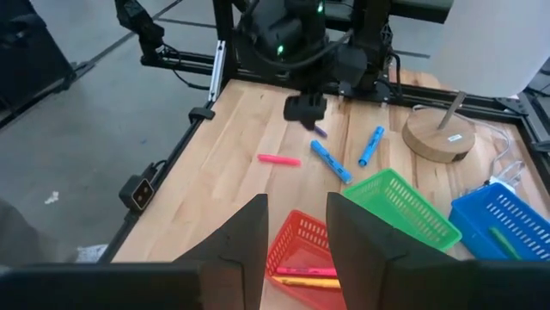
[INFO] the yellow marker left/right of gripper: right
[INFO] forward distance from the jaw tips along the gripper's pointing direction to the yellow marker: 22cm
